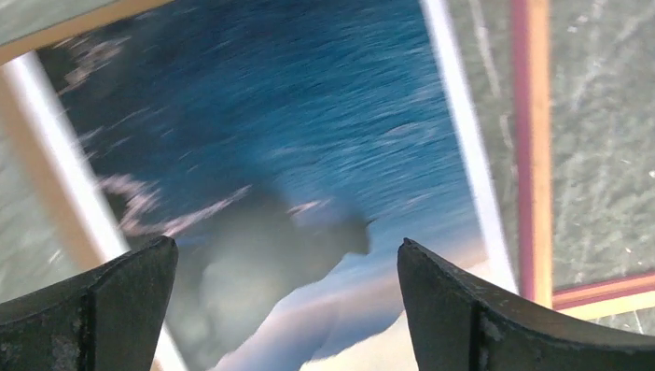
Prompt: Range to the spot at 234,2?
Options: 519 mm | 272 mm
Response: 272 mm

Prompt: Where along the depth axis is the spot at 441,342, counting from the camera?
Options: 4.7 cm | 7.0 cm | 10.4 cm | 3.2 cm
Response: 10.4 cm

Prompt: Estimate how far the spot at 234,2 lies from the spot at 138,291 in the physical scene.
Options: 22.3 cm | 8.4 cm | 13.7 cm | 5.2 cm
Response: 22.3 cm

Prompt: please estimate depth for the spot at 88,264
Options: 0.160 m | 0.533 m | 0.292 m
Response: 0.292 m

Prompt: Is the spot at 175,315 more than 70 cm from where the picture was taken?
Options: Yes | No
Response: No

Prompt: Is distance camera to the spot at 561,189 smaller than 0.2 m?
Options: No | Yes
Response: No

